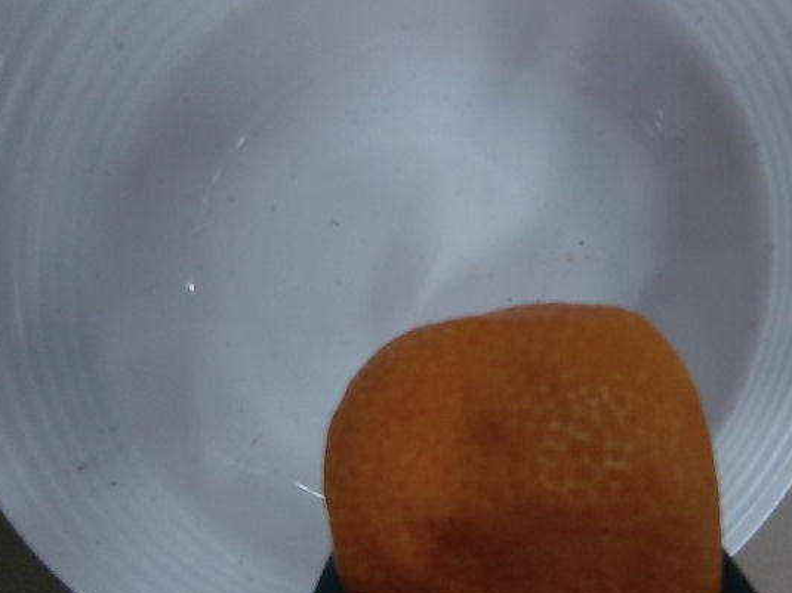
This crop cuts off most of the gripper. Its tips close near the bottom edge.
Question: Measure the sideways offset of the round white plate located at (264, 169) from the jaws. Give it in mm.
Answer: 60 mm to the left

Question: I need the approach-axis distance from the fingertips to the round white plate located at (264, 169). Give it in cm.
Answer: About 1.1 cm

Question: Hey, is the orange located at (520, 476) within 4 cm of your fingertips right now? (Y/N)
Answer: N

